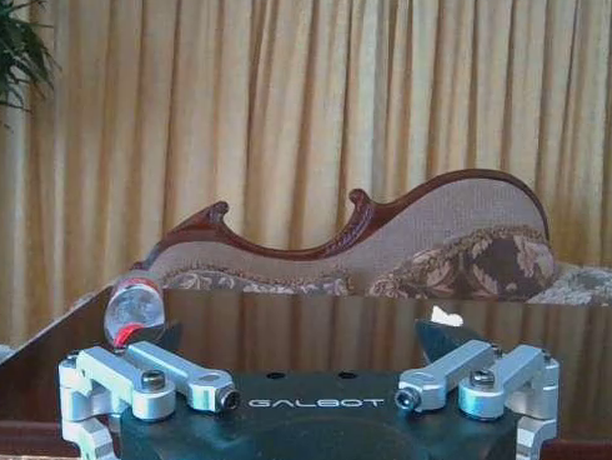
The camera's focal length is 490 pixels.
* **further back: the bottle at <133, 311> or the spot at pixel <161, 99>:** the spot at pixel <161, 99>
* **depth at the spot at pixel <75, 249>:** 2.39 metres
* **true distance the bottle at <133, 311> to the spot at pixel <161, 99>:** 2.08 metres
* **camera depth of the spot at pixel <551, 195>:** 2.68 metres
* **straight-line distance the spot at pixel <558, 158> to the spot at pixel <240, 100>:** 1.70 metres
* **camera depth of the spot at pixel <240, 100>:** 2.41 metres
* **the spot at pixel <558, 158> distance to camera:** 2.67 metres
